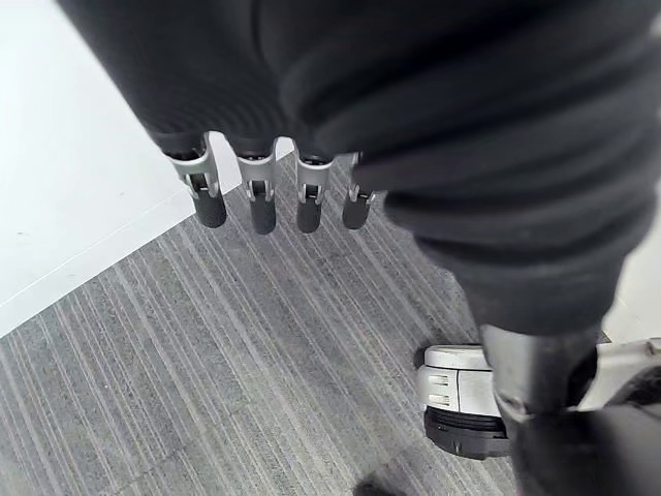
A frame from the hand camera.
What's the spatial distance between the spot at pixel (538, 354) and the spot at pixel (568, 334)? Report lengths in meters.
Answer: About 0.011 m apart.
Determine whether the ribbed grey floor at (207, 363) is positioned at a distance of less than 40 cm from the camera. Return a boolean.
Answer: false
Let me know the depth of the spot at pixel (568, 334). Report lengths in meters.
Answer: About 0.083 m.
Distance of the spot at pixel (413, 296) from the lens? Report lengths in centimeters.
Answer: About 64.0 cm from the camera.
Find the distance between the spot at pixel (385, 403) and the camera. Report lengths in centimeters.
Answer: Roughly 59.1 cm.
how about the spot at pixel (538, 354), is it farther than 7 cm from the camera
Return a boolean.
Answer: true
